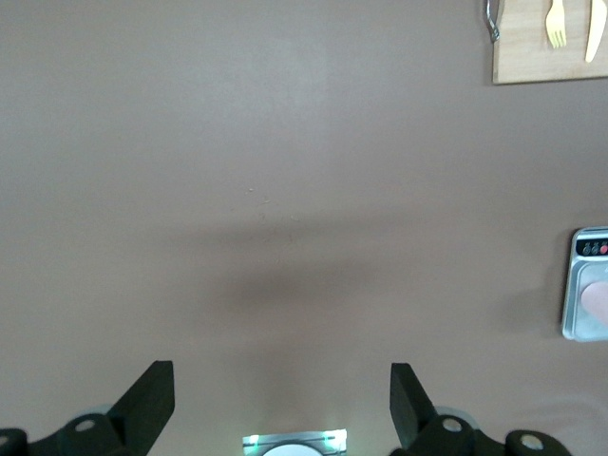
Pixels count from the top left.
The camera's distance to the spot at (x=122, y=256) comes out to 23.4 in.
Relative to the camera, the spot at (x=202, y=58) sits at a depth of 20.7 in.
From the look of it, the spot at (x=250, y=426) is 27.1 in from the camera.
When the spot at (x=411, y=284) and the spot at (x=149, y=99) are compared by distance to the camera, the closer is the spot at (x=149, y=99).
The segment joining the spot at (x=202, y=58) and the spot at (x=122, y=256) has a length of 13.2 in.
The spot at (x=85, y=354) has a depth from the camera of 25.1 in.
